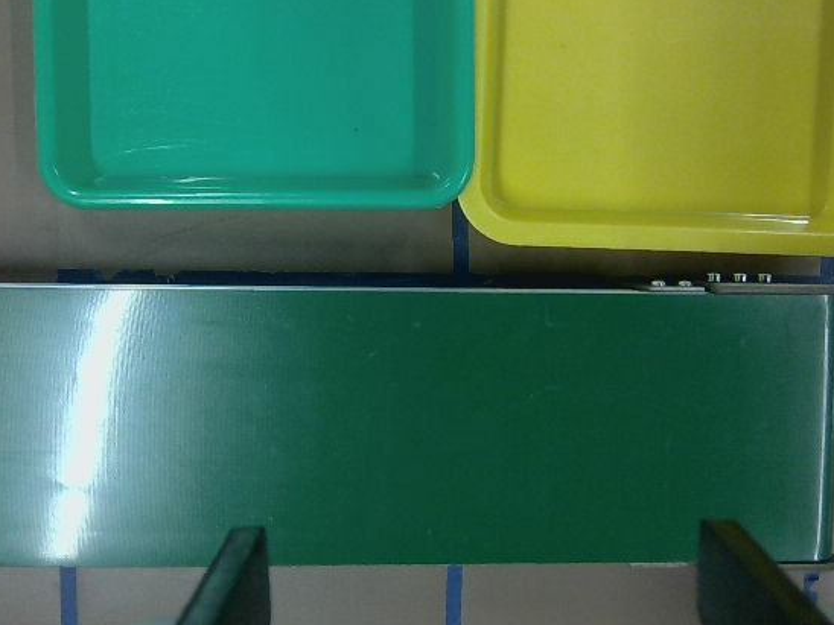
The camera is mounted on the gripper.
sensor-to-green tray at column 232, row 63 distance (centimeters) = 42
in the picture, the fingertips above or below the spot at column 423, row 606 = above
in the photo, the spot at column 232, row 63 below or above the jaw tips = above
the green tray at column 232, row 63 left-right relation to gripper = left
